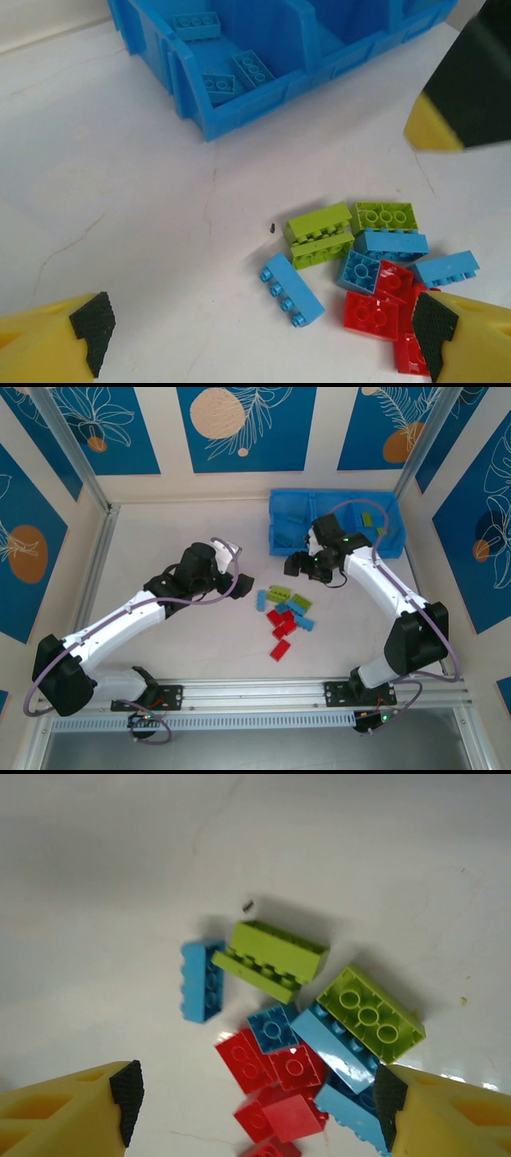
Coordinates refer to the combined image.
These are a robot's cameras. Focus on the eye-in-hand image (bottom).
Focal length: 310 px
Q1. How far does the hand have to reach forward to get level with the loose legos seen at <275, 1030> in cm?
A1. Something like 12.1 cm.

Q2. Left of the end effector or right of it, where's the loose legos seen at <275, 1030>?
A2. Right, that's it.

